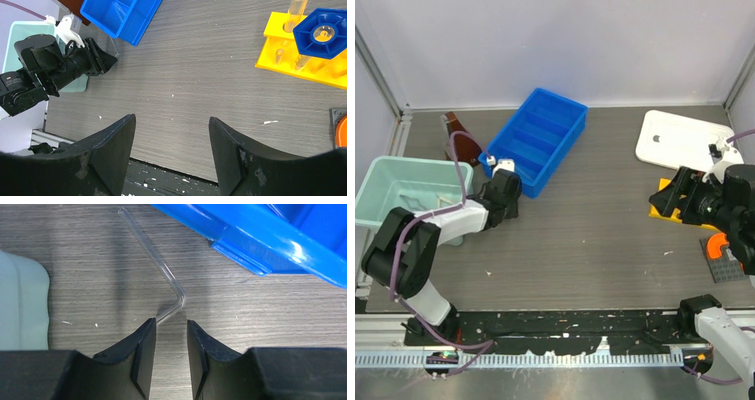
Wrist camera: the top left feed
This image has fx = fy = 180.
What lateral offset do the fingertips have to make up to be aligned with the blue-capped tube at (x=323, y=34)?

About 6.4 in right.

What forward distance along the approach axis separates the fingertips from the blue-capped tube at (x=323, y=34)?

I'd say 3.6 in.

